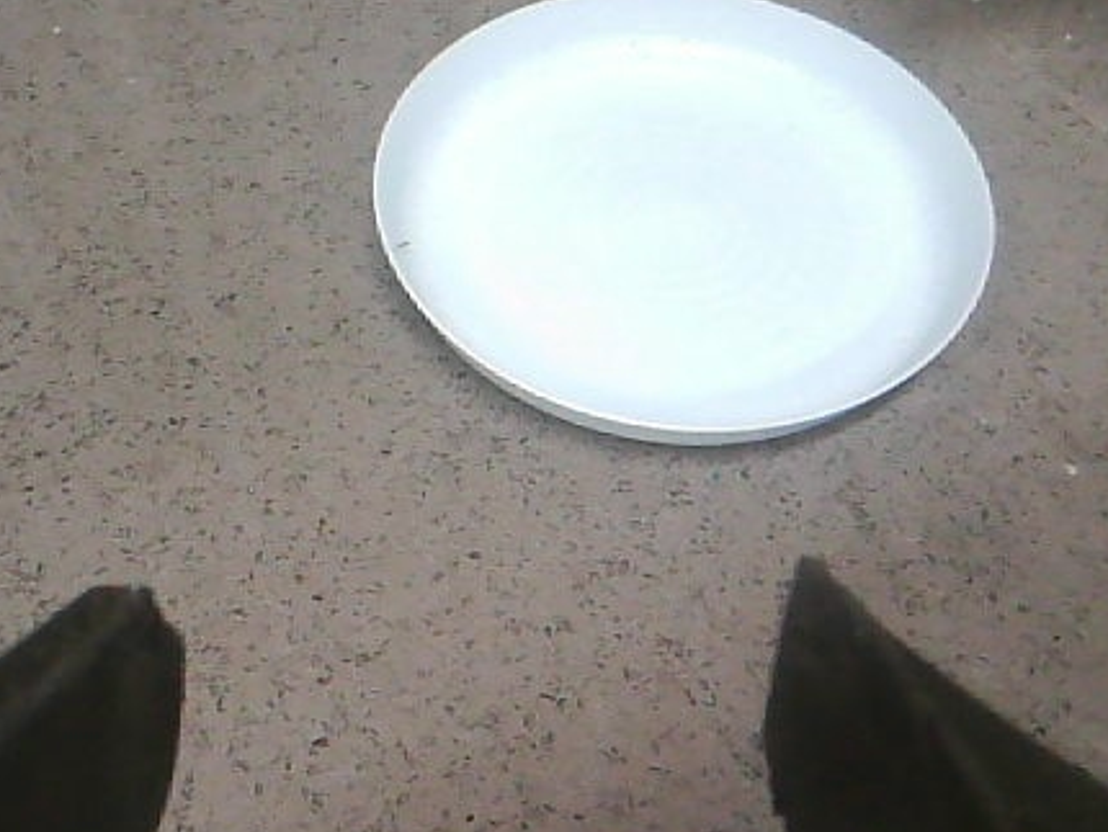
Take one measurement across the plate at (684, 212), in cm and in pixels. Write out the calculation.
Real size ~ 18.1 cm
Opposite edges: (377, 215), (993, 215)
Apparent size = 993 - 377 = 616 px
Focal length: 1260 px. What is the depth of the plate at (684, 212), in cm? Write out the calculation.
Distance from the camera = focal length * real size / apparent size = 1260 * 18.1 / 616 = 37.0 cm
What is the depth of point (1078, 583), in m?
0.323
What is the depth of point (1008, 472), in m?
0.342
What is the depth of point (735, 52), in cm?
42.9
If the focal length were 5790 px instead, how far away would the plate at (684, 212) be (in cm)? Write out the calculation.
Distance from the camera = focal length * real size / apparent size = 5790 * 18.1 / 616 = 170.1 cm
